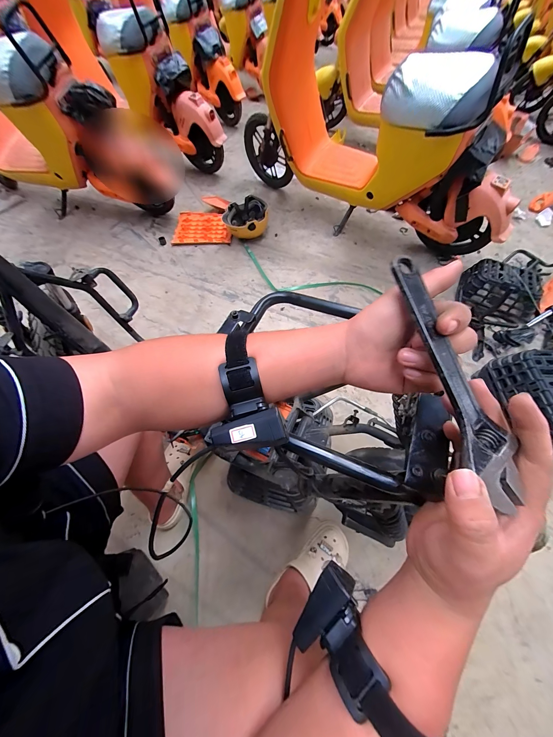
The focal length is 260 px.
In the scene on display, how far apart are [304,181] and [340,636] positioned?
1.848m

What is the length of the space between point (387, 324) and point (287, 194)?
1.930m

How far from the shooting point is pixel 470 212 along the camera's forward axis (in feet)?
3.612

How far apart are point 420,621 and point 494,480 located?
0.121 metres

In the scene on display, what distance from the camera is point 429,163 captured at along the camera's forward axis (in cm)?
104.8

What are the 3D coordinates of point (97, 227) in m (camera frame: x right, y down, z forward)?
(-1.000, -0.787, 1.446)

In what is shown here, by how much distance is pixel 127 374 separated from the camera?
0.244m

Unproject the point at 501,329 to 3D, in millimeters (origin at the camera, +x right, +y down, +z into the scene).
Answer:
(969, -169, 1115)

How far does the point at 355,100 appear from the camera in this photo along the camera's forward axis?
1971 mm

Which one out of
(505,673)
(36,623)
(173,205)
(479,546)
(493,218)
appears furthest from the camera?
(173,205)

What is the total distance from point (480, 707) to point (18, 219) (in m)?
2.638

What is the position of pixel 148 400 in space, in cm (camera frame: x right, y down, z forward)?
(-12.4, 3.1, 25.1)

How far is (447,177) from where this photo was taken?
1.058 meters

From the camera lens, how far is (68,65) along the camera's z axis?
986mm

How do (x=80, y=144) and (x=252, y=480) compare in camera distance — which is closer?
(x=252, y=480)

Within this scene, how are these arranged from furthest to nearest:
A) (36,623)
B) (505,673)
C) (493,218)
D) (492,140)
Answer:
1. (493,218)
2. (492,140)
3. (505,673)
4. (36,623)

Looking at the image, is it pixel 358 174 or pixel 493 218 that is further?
pixel 358 174

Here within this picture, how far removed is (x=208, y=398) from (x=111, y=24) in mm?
2015

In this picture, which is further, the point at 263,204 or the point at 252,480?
the point at 263,204

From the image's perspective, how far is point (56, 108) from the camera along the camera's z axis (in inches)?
38.25

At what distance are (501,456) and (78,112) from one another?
1701 millimetres

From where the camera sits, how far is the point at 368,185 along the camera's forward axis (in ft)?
4.236

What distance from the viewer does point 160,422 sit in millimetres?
263
